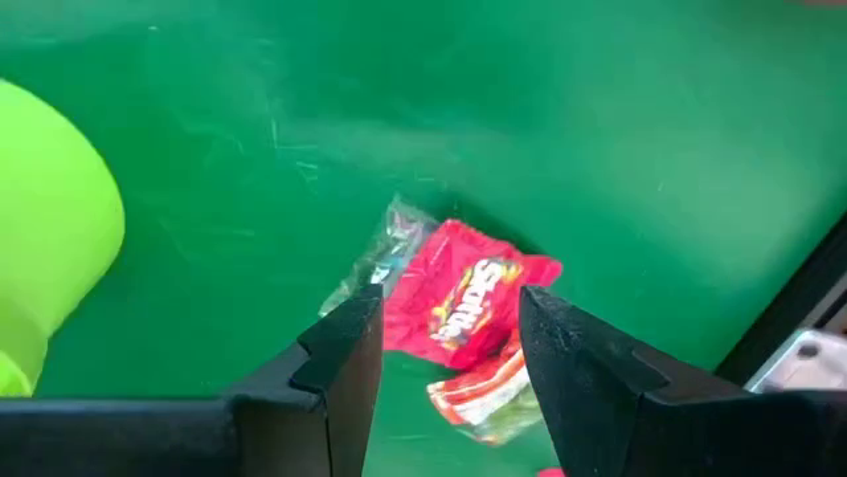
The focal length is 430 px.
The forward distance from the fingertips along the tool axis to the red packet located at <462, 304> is 0.093 m.
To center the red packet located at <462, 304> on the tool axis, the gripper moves 0.010 m right and 0.051 m down.
